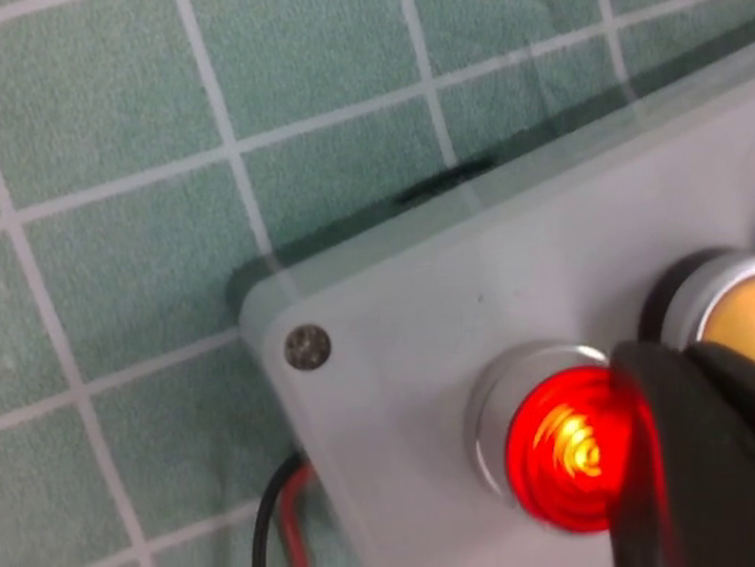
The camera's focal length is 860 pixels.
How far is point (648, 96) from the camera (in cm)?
19.5
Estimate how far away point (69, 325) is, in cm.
17.7
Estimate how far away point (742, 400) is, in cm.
10.1
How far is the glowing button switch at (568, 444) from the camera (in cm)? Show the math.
Actual size ~ 2.1 cm
Edge pixels: (553, 524), (584, 367)
Size in the image = sqrt((584 - 553)**2 + (524 - 367)**2) = 160 px
Depth = focal length * actual size / size in the image = 860 * 2.1 / 160 = 11.3 cm
